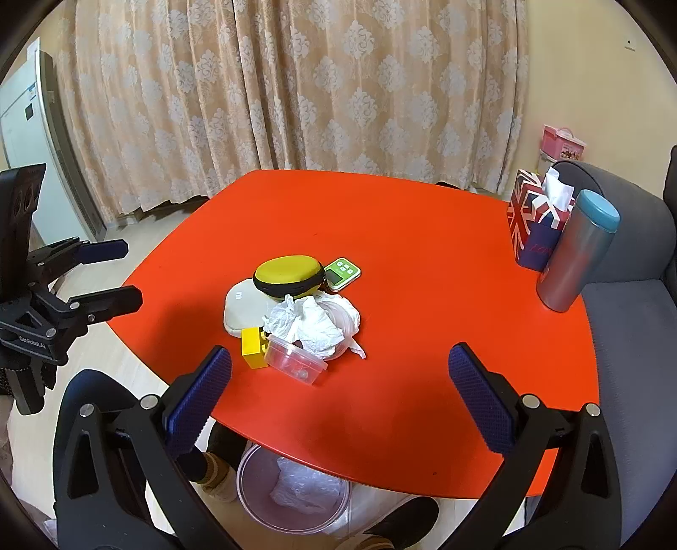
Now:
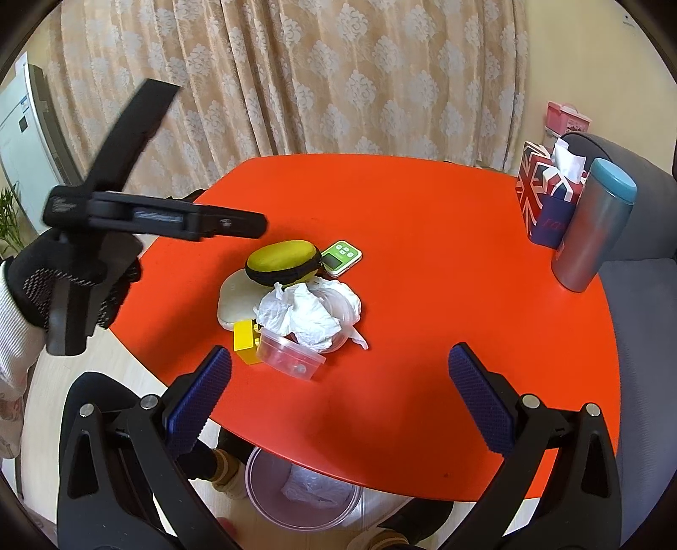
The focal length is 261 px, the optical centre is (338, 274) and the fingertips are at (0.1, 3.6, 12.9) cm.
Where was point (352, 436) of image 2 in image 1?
[350, 436]
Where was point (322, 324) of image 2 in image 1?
[327, 333]
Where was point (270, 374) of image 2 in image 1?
[274, 377]
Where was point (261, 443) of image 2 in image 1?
[262, 443]
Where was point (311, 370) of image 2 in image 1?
[313, 375]
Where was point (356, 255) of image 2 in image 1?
[355, 272]
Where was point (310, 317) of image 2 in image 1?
[317, 326]
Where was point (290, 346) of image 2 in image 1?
[297, 352]
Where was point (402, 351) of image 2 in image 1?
[397, 361]
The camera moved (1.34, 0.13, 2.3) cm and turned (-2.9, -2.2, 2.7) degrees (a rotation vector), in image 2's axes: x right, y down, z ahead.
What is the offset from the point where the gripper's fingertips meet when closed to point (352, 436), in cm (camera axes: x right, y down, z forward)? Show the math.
Match in image 1: (350, 436)
Lens distortion: too large to triangulate
Depth ≈ 18.0 cm
Right of the camera ≈ 1.1 cm
Down from the camera ≈ 13.0 cm
From the fingertips = (right, down, depth) − fingertips = (1.1, 13.0, 18.0) − (0.1, 3.6, 12.9) = (1.0, 9.4, 5.1) cm
Between the fingers? no
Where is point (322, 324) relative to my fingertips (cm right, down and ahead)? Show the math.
Match in image 1: (327, 333)
Lens distortion: small
With the camera's turn undone = (327, 333) rotated by (2.9, 2.2, -2.7) degrees = (340, 319)
Disparity in x = 340 − 322 = 18 px
Pixels from centre = 340 − 338 = 2 px
Depth = (focal length × move right − pixels from centre × move ahead) ÷ disparity = (261 × 1.34 − 2 × 2.3) ÷ 18 = (349.74 − 4.6) ÷ 18 = 345.14 ÷ 18 = 19.2 cm
Right of the camera = (x − centre x) × depth ÷ focal length = (322 − 338) × 19.2 ÷ 261 = -1.2 cm
Down from the camera = (y − centre y) × depth ÷ focal length = (324 − 274) × 19.2 ÷ 261 = 3.7 cm
From the fingertips = (right, down, depth) − fingertips = (-1.2, 3.7, 19.2) − (0.1, 3.6, 12.9) = (-1.3, 0.1, 6.3) cm
Between the fingers? no
